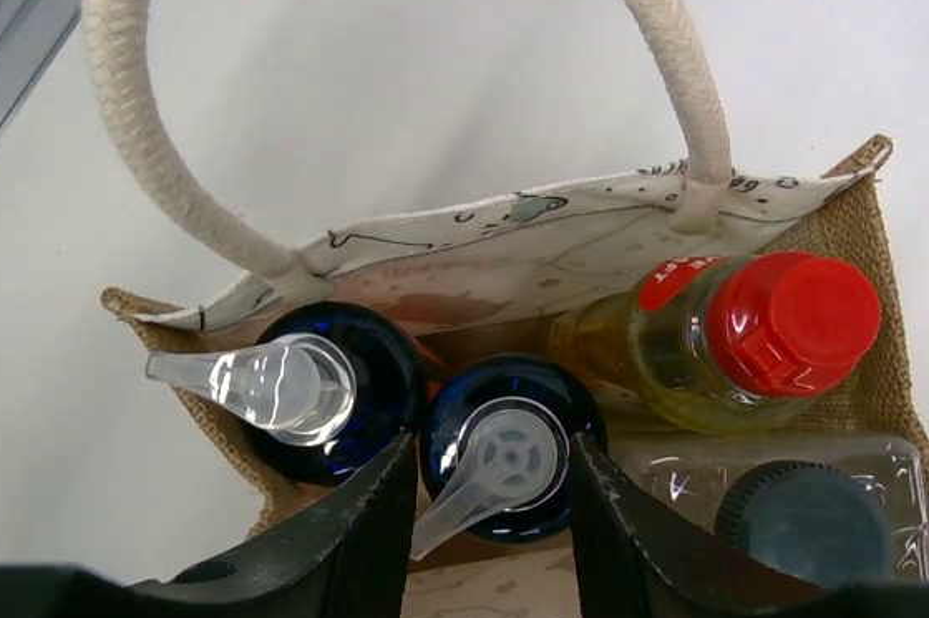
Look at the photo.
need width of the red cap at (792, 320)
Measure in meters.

Roughly 0.031 meters.

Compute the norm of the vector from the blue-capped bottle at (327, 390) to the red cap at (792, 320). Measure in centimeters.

Roughly 9.9 centimeters.

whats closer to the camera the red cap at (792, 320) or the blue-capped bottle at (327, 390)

The red cap.

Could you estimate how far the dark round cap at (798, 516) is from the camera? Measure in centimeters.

Roughly 13.8 centimeters.

